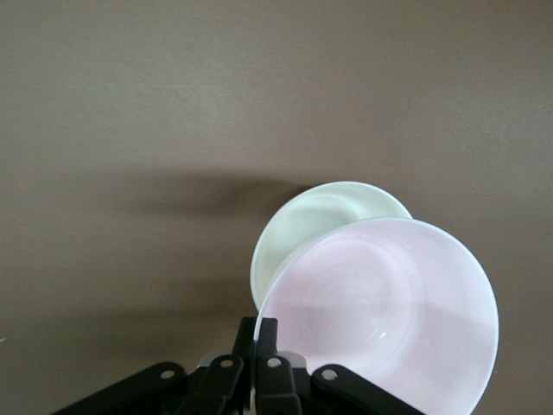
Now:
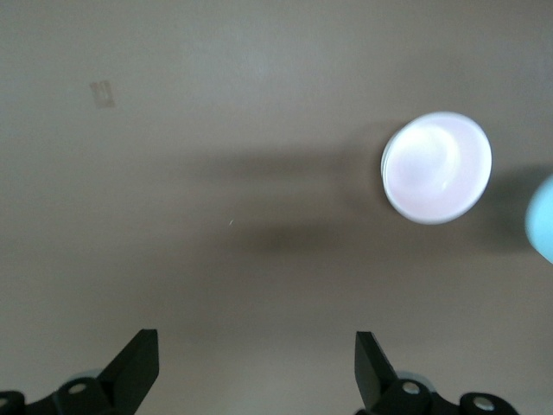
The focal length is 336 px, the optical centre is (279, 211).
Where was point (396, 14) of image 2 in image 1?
[298, 33]
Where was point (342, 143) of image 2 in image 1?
[205, 227]
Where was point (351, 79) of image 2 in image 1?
[222, 125]
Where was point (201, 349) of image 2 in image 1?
out of view
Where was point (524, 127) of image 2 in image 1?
[476, 223]
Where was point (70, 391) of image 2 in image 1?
on the gripper
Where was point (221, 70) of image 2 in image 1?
out of view
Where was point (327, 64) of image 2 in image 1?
[183, 96]
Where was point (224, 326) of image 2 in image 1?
out of view
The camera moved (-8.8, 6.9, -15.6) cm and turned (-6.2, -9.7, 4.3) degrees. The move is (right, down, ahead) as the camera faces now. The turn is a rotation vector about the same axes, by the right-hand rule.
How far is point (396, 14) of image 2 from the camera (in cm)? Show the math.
In image 1: (298, 33)
Lens distortion: small
Corrected for the turn = (298, 33) rotated by (6.2, 9.7, -4.3) degrees = (343, -25)
Shift in x = 343 - 396 = -53 px
Pixels from centre = 343 - 279 = 64 px
Depth = (focal length * move right - pixels from centre * move ahead) / shift = (336 * (-8.8) - 64 * (-15.6)) / (-53) = (-2956.8 - (-998.4)) / (-53) = -1958.4 / (-53) = 37.0 cm
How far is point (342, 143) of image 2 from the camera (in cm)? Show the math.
In image 1: (205, 227)
Lens distortion: small
Corrected for the turn = (205, 227) rotated by (6.2, 9.7, -4.3) degrees = (263, 194)
Shift in x = 263 - 342 = -79 px
Pixels from centre = 263 - 279 = -16 px
Depth = (focal length * move right - pixels from centre * move ahead) / shift = (336 * (-8.8) - (-16) * (-15.6)) / (-79) = (-2956.8 - 249.6) / (-79) = -3206.4 / (-79) = 40.6 cm
